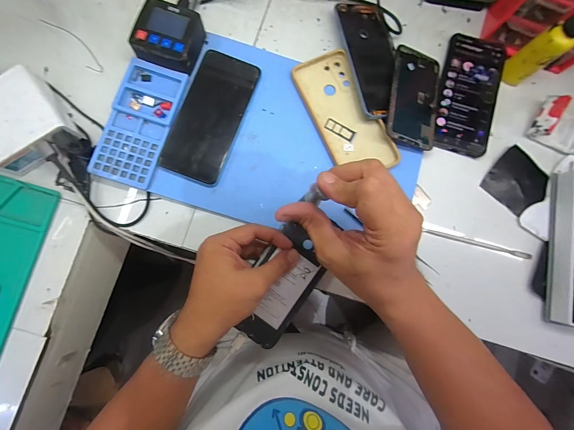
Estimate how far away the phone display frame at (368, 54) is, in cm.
37.2
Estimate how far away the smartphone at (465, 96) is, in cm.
38.9
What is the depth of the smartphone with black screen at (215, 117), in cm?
35.2
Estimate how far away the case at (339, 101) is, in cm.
36.6
